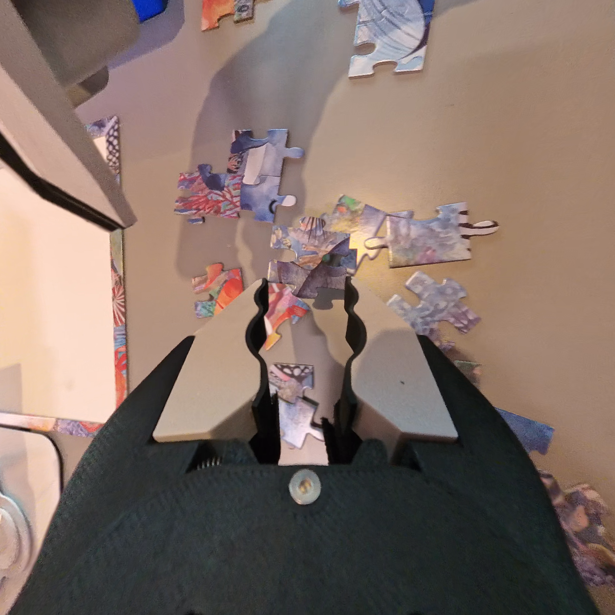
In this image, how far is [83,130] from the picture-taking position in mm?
78

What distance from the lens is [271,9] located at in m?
0.193

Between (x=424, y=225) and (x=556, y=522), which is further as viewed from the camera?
(x=424, y=225)

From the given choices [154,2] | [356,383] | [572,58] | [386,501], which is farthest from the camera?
[154,2]

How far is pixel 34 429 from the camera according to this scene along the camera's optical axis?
27.4 centimetres

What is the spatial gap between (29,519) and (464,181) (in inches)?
19.94

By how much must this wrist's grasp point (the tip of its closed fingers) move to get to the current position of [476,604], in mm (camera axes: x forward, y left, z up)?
(-115, -24, -58)

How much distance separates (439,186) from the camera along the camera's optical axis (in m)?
0.160

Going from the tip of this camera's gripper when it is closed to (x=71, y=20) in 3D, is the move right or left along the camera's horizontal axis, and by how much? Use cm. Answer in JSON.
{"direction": "left", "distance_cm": 7.0}

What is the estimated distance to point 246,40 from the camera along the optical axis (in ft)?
0.653

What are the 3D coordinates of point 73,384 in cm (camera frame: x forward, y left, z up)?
(25.7, 23.3, -7.6)

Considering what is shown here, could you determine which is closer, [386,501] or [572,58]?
[386,501]

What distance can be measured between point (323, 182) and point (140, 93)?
19.6 cm

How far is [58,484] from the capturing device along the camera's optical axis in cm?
26.0

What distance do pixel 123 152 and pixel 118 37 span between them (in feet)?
0.626

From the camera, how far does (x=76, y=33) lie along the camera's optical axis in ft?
0.256

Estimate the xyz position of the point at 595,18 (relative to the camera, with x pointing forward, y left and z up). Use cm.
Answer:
(13.7, -15.3, 15.4)

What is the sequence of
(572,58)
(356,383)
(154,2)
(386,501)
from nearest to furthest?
1. (386,501)
2. (356,383)
3. (572,58)
4. (154,2)

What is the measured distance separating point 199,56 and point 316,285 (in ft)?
0.734

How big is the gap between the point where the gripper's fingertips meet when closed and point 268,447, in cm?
12.9

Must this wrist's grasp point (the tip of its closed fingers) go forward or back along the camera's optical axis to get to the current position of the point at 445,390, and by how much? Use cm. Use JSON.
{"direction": "back", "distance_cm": 7.9}

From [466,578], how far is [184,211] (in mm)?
250

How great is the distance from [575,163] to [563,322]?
0.284 ft

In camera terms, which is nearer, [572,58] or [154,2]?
[572,58]

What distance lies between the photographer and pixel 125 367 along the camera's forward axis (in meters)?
0.236

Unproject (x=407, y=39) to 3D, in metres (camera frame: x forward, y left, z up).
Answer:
(0.164, -0.064, 0.171)

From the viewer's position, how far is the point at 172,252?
222 mm
